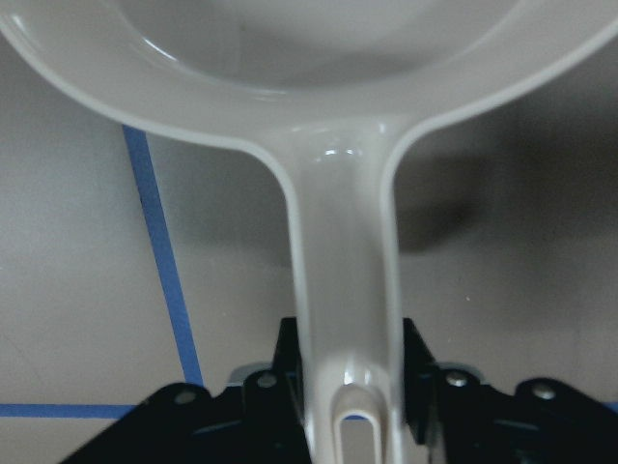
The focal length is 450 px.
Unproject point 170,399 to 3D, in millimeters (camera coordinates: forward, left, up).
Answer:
(101, 33, -38)

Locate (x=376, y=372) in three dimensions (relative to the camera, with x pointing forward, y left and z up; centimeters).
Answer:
(15.1, -2.0, -4.7)

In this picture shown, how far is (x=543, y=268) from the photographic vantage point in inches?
7.76

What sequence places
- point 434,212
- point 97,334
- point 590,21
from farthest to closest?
1. point 97,334
2. point 434,212
3. point 590,21

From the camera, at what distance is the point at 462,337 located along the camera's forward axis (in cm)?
21.3

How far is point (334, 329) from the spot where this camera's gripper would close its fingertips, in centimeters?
1.0

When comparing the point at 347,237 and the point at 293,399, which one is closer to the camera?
the point at 293,399

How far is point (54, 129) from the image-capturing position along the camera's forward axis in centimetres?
20.0

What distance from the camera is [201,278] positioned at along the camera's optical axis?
218 mm

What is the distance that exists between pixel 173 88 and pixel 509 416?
0.14 metres

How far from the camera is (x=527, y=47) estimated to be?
0.473 feet

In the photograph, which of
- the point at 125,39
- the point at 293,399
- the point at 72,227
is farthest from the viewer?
the point at 72,227

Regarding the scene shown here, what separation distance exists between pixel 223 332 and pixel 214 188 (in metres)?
0.07

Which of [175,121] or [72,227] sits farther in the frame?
[72,227]

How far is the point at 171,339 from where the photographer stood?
0.23 m

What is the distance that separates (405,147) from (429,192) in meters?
0.06

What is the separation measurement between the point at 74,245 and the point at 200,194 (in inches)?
2.79

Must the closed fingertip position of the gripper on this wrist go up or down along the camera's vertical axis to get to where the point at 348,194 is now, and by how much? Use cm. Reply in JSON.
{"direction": "up", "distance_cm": 5.0}

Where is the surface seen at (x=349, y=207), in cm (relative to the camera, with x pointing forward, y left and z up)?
(14.9, -1.1, 0.8)

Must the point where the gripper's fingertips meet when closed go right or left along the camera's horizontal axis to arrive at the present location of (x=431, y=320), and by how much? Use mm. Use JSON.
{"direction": "right", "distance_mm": 42}

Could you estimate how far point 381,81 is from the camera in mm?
167

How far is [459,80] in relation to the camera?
0.15 meters

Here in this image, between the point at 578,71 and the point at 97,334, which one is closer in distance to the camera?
the point at 578,71

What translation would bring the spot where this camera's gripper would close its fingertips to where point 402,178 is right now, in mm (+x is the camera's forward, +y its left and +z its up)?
(32, -24, 61)

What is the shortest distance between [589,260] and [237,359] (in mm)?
171

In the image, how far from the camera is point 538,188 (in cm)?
18.6
